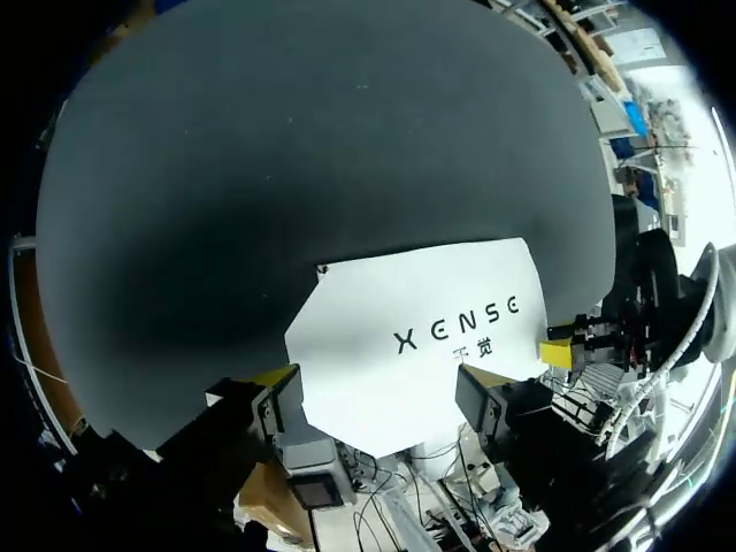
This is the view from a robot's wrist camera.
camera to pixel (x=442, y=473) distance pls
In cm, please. 93.2 cm.
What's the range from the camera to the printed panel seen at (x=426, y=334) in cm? 19.6 cm.
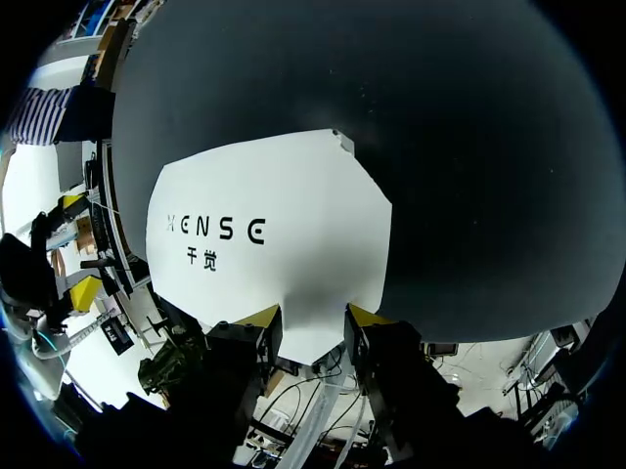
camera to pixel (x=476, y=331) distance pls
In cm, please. 13.7 cm.
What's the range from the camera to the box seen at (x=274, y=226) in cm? 12.9 cm.
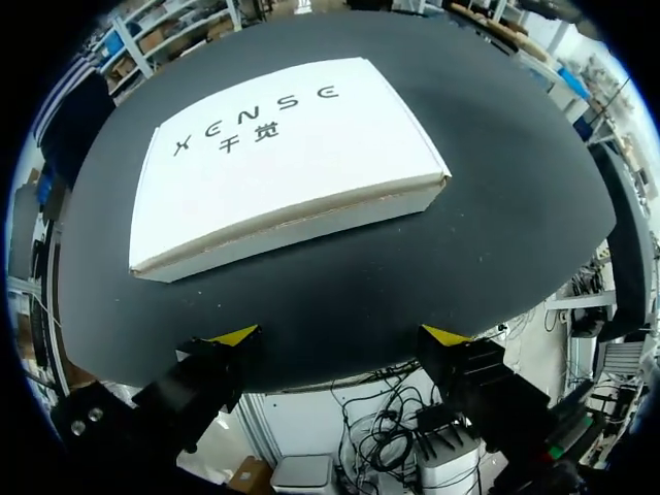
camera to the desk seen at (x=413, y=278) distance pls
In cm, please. 13.0 cm.
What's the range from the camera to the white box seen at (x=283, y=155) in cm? 9.5 cm.
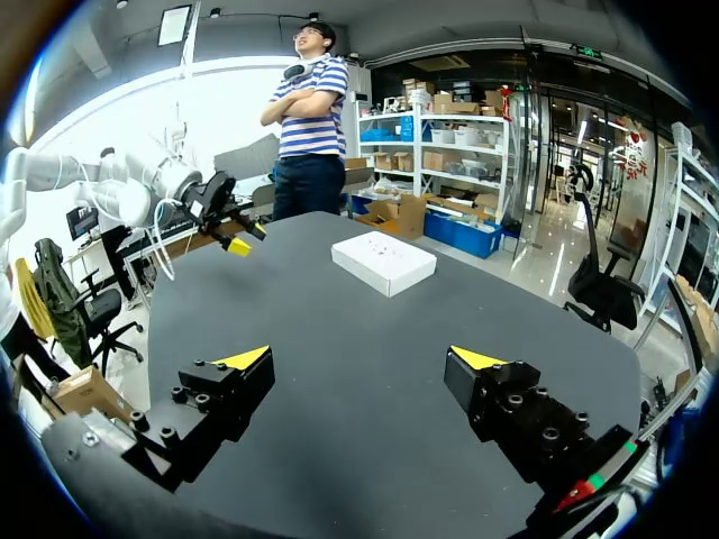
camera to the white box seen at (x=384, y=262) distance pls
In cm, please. 48.1 cm.
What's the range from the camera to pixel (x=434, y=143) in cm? 250.1 cm.
